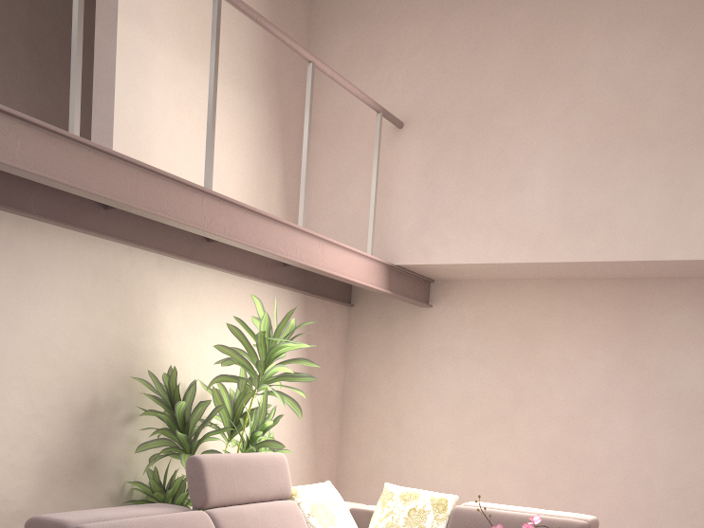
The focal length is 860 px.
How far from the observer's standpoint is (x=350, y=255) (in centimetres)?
574

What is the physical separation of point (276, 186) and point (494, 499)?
109 inches

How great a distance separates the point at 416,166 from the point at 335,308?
52.2 inches

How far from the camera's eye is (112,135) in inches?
200

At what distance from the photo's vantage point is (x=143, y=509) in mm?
3750

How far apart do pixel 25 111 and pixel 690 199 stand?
4626 millimetres

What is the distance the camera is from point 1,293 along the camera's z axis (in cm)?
420

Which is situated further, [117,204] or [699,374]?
[699,374]

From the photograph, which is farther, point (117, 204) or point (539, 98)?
point (539, 98)

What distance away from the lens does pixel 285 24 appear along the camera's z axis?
663 centimetres

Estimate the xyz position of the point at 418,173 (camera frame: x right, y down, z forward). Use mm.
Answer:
(461, -589, 6300)

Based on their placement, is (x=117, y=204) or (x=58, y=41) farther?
(x=58, y=41)

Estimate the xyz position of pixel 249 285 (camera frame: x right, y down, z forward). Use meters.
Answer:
(-0.69, 0.15, 5.96)

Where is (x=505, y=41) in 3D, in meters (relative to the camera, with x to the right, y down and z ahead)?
(1.00, -1.39, 6.16)

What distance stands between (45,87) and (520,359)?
13.3ft

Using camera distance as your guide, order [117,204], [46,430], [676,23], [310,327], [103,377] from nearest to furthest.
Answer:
[117,204] → [46,430] → [103,377] → [676,23] → [310,327]

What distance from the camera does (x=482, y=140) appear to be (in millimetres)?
6113

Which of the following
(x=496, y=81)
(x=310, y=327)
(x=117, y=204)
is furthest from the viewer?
(x=310, y=327)

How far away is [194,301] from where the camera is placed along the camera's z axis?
544 cm

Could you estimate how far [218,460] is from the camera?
4.13 metres

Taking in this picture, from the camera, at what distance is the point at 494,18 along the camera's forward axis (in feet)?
20.4

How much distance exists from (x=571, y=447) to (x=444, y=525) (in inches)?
66.1

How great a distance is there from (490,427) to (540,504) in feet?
2.28
